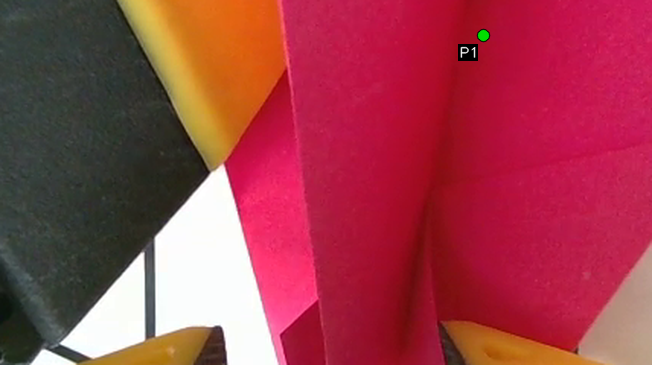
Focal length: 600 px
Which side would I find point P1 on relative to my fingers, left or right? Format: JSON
{"result": "right"}
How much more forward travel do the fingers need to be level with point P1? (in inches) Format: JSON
{"result_in": 1.1}
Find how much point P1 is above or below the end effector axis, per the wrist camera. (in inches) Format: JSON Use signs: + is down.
{"down_in": -1.7}
